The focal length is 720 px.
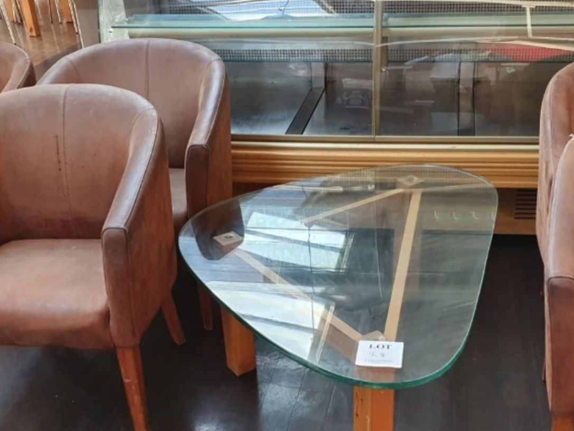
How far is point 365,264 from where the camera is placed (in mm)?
1965

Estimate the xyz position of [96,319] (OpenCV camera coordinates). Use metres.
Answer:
(-0.49, 0.27, 1.85)

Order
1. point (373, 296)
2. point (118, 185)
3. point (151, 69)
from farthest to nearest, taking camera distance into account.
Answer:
1. point (151, 69)
2. point (118, 185)
3. point (373, 296)

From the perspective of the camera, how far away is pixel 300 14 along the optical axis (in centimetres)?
274

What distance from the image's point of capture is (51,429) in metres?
2.10

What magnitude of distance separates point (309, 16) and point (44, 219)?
47.5 inches

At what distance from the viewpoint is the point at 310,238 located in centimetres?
213

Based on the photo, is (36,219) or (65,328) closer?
(65,328)

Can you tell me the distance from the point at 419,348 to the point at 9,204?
137 centimetres

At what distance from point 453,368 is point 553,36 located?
1280 mm

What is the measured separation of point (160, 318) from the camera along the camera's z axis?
2636 mm

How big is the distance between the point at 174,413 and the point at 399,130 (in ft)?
4.54

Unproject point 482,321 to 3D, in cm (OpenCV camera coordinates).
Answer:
(68, 37, 246)

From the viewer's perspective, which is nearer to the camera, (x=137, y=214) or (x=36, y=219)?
(x=137, y=214)

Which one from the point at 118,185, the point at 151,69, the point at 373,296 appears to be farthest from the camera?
the point at 151,69

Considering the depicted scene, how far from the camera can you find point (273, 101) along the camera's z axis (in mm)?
3042

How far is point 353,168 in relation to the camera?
280cm

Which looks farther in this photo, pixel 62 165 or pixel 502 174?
pixel 502 174

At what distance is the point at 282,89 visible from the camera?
306cm

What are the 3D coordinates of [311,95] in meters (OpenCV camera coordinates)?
(0.10, -0.49, 3.01)

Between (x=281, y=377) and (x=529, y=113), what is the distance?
4.70 ft

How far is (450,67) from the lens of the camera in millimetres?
2760

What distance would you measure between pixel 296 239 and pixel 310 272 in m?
0.20
